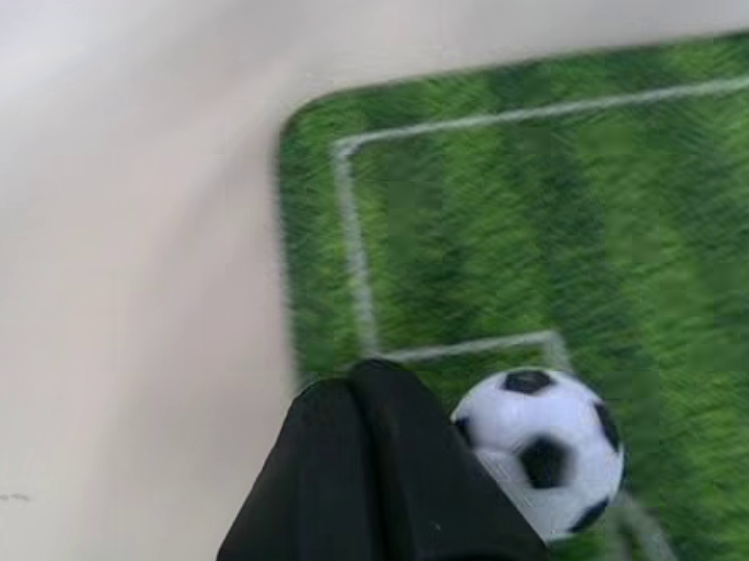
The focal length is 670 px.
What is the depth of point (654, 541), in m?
0.091
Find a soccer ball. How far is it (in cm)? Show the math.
Location: (539, 427)
Edges: (497, 373), (602, 510)
Span in the image = √((602 − 497)² + (510 − 373)²) = 173 px
Real span ≈ 2.1 cm
Depth = focal length × real span / span in the image = 670 × 2.1 / 173 = 8.1 cm
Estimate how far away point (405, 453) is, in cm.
6.8
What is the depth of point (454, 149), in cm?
11.8
